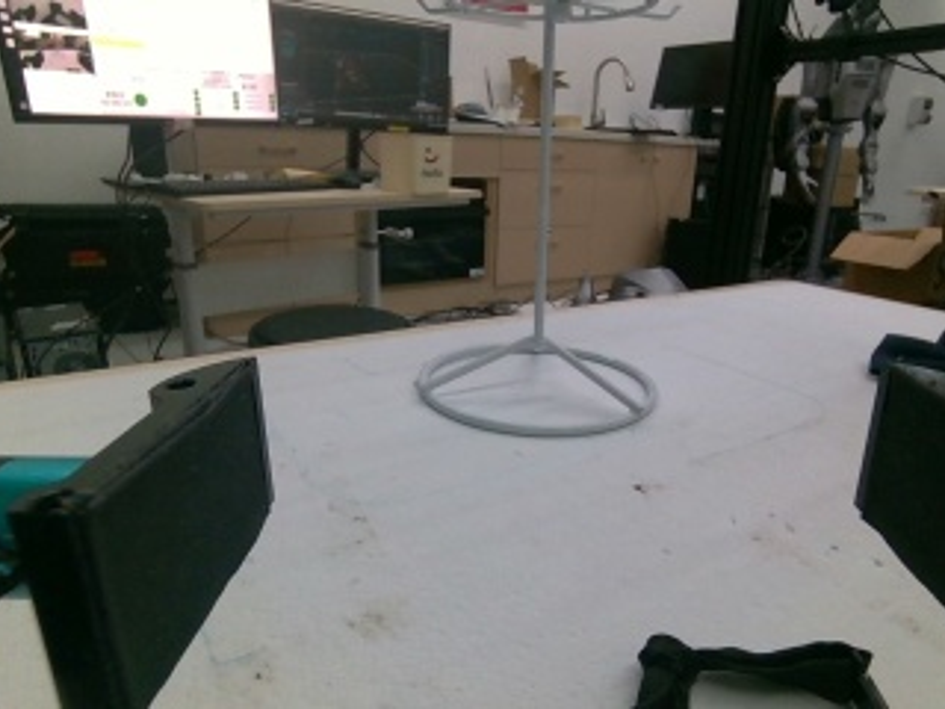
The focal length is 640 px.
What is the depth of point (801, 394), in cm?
38.2
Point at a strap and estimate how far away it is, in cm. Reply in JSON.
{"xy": [822, 669], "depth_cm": 16.5}
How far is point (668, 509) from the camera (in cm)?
25.3
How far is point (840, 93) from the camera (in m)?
3.219
